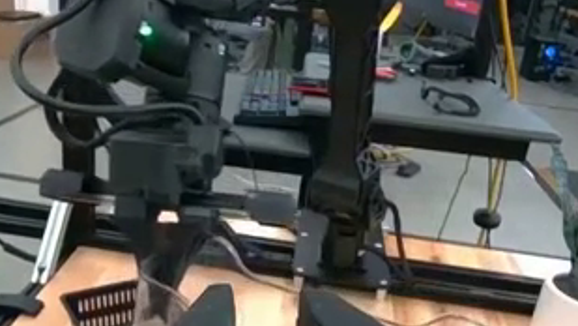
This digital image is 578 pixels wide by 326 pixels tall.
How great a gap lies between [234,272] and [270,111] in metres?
0.499

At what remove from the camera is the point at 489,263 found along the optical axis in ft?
2.990

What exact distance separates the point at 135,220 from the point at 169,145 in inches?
2.42

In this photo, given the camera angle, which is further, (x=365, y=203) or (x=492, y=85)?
(x=492, y=85)

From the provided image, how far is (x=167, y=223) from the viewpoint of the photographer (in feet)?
1.362

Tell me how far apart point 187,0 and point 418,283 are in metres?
0.547

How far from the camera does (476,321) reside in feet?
2.532

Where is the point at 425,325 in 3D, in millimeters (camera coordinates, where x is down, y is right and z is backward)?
(199, 165, -755)

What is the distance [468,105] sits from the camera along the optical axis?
4.104 feet

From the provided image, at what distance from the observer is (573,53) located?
5.857 m

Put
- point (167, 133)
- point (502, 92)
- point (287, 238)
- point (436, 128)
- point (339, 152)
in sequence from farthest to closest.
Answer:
1. point (502, 92)
2. point (436, 128)
3. point (287, 238)
4. point (339, 152)
5. point (167, 133)

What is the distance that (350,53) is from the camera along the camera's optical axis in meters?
0.681

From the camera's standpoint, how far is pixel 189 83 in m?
0.413

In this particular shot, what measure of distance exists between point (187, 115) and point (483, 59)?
117.5 centimetres

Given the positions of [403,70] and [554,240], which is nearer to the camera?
[403,70]

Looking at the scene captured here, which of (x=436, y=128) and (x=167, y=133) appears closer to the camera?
(x=167, y=133)

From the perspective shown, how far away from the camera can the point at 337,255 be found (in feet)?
2.655

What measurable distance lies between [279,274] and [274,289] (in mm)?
38

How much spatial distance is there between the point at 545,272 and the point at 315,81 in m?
0.667

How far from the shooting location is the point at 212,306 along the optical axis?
93 mm

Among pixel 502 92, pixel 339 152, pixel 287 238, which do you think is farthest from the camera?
pixel 502 92

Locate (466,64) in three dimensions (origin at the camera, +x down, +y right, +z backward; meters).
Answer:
(-0.228, 0.410, -1.498)

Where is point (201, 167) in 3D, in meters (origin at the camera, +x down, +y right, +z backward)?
(0.003, -0.060, -0.407)
